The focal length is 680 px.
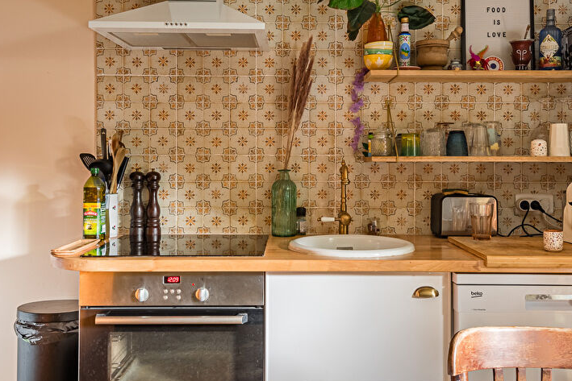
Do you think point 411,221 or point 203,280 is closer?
point 203,280

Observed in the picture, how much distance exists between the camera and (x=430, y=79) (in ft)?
10.1

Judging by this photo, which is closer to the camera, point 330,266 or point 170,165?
point 330,266

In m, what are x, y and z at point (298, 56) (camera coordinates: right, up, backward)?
(0.06, 0.63, -3.15)

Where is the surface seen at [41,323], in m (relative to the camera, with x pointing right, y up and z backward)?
(-0.97, -0.52, -2.79)

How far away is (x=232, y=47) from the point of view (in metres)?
3.07

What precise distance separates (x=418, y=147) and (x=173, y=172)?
114 centimetres

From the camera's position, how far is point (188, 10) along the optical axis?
276 centimetres

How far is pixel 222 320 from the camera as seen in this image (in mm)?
2514

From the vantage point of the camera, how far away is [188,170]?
126 inches

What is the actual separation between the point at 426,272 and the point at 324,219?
2.41 feet

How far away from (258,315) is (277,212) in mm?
656

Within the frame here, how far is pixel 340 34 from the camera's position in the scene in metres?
3.13

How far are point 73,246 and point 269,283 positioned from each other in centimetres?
82

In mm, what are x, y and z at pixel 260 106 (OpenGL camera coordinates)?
(-114, 396, -3169)

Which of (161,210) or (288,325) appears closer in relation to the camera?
(288,325)

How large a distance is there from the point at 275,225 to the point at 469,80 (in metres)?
1.11

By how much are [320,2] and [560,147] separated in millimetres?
1262

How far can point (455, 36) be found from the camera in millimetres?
3111

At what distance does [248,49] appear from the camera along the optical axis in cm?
314

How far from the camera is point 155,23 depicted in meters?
2.61
